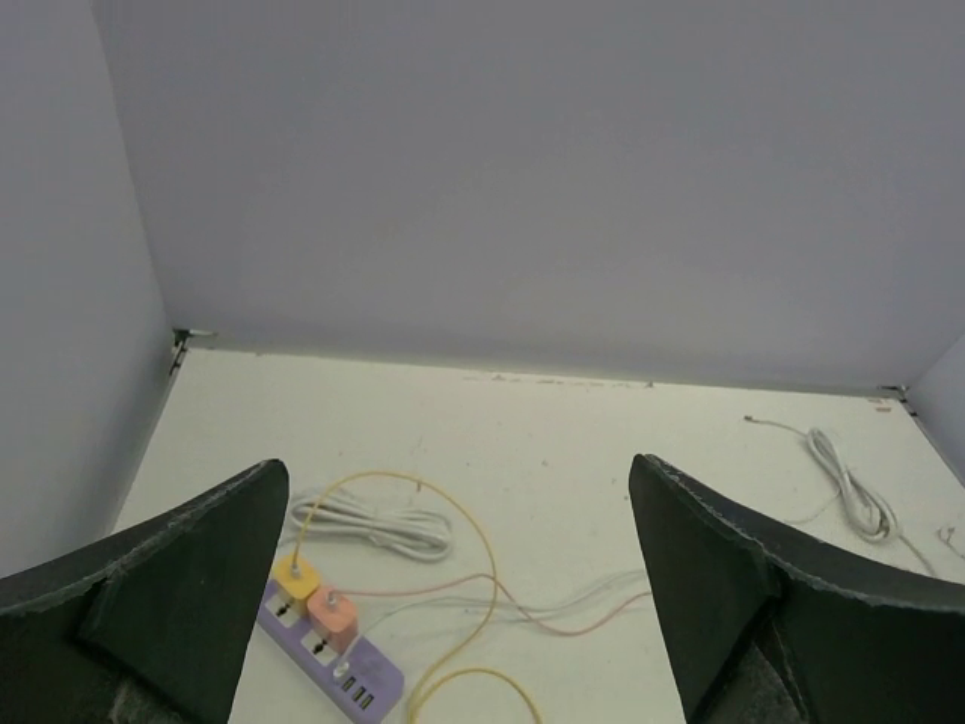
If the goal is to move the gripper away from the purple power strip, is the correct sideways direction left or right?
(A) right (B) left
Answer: (A)
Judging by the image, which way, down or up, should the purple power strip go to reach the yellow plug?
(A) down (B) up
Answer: (B)
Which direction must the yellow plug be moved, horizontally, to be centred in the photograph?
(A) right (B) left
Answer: (A)
